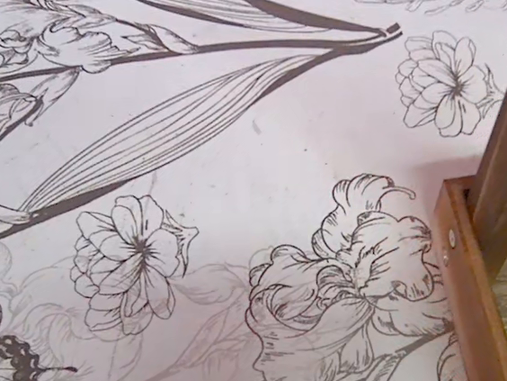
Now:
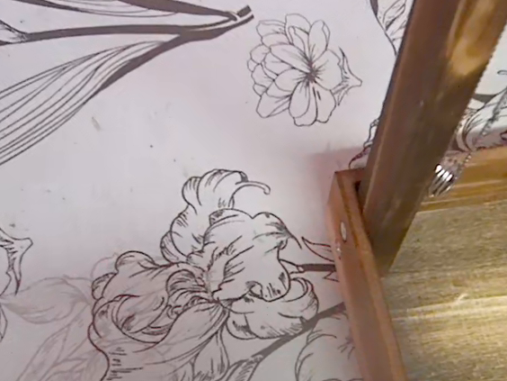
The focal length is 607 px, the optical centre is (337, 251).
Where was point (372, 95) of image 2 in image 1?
out of view
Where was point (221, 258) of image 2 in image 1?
[368, 256]
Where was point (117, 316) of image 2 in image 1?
[271, 303]
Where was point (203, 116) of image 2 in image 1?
[353, 124]
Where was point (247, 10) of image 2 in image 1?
[396, 27]
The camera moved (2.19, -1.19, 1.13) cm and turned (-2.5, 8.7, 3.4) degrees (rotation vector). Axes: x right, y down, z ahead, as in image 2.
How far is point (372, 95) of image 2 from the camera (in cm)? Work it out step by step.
Match in image 1: out of view, so can't triangulate
Estimated depth ≈ 30.4 cm
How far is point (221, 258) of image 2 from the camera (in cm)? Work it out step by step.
Match in image 1: (368, 256)
Lens distortion: small
With the camera's turn undone = (368, 256) rotated by (2.5, -8.7, -3.4) degrees = (275, 230)
Parallax in x = 275 - 221 = 54 px
Pixels from centre = 275 - 337 = -62 px
Depth = (focal length · move right - pixels from centre · move ahead) / parallax = (607 · 2.19 - (-62) · 1.13) / 54 = (1329.33 - (-70.06)) / 54 = 1399.39 / 54 = 25.9 cm
